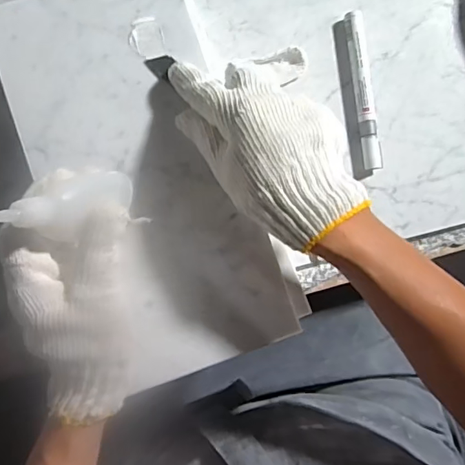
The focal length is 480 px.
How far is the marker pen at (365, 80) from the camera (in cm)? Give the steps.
Edges: (353, 11), (373, 170)
Physical size parallel to the image plane ≈ 14.6 cm
Apparent size = √((373 − 353)² + (170 − 11)²) = 160 px
Depth = focal length × physical size ÷ apparent size = 480 × 14.6 ÷ 160 = 43.8 cm
